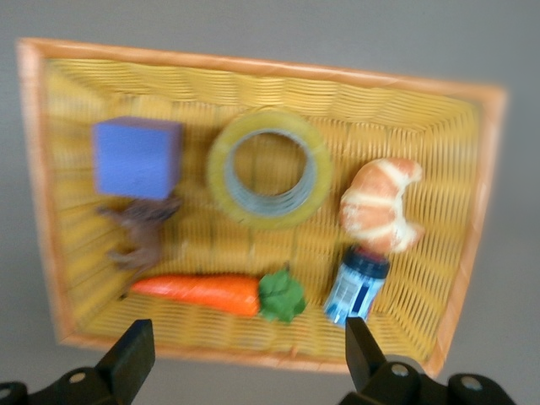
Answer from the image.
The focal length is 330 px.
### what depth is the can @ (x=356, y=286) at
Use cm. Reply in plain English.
The distance between the lens and the can @ (x=356, y=286) is 32.7 cm.

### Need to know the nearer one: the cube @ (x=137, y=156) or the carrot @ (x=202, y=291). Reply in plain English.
Of the cube @ (x=137, y=156) and the carrot @ (x=202, y=291), the lower depth value goes to the cube.

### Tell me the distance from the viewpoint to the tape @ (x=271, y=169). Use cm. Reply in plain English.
The distance from the camera to the tape @ (x=271, y=169) is 34.3 cm.

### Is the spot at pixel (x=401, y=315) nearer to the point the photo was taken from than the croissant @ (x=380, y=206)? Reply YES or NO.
NO

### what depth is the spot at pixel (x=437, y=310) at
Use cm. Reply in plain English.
Relative to the camera, the spot at pixel (x=437, y=310) sits at a depth of 33.2 cm.

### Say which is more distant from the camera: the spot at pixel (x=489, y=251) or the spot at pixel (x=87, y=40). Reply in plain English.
Between the spot at pixel (x=87, y=40) and the spot at pixel (x=489, y=251), the one that lies farther from the camera is the spot at pixel (x=489, y=251).

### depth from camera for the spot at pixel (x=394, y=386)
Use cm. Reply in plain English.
The distance from the camera to the spot at pixel (x=394, y=386) is 9.7 cm.

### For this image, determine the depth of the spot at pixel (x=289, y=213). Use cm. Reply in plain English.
In this image, the depth of the spot at pixel (x=289, y=213) is roughly 30.5 cm.

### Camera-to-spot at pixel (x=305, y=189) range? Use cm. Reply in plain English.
Measured from the camera, the spot at pixel (x=305, y=189) is 30.7 cm away.

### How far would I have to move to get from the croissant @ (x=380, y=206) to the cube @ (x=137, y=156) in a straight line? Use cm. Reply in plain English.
The direct distance between the croissant @ (x=380, y=206) and the cube @ (x=137, y=156) works out to 22.1 cm.

